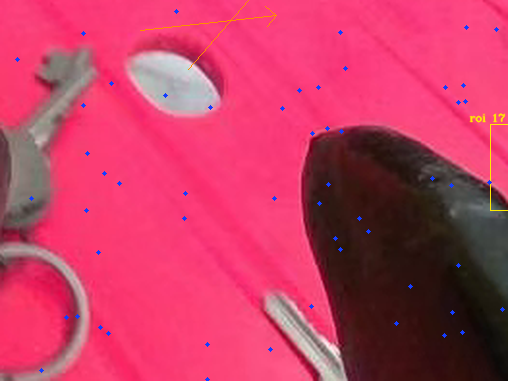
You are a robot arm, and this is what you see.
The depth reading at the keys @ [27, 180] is 0.197 m.
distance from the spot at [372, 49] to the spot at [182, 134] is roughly 0.077 m
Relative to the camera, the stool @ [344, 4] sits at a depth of 0.274 m.
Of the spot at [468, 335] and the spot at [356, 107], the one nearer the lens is the spot at [468, 335].
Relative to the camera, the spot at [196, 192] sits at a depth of 0.218 m.
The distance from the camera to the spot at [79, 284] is 0.192 m.
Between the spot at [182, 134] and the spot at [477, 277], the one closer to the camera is the spot at [477, 277].
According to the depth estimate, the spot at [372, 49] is 0.266 m from the camera.
